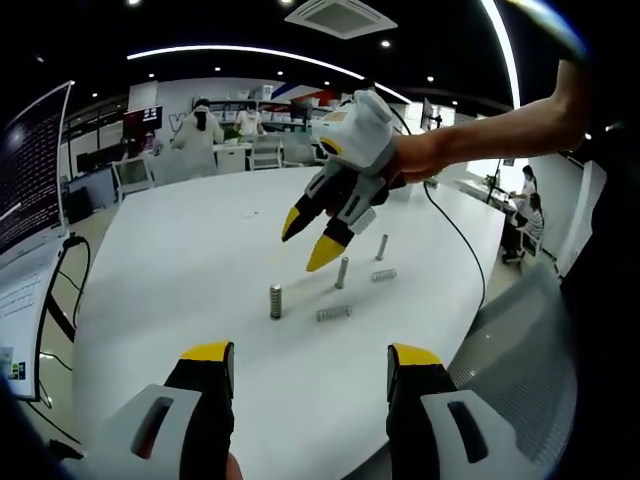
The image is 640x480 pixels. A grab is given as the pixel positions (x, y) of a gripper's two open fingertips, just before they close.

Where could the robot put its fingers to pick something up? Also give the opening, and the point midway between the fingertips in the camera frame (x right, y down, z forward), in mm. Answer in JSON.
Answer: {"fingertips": [[261, 309], [289, 297]], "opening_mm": 45, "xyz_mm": [-52, 74, 278]}

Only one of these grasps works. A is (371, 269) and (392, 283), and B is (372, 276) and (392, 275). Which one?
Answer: A

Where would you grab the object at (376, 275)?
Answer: [[365, 278], [399, 272]]

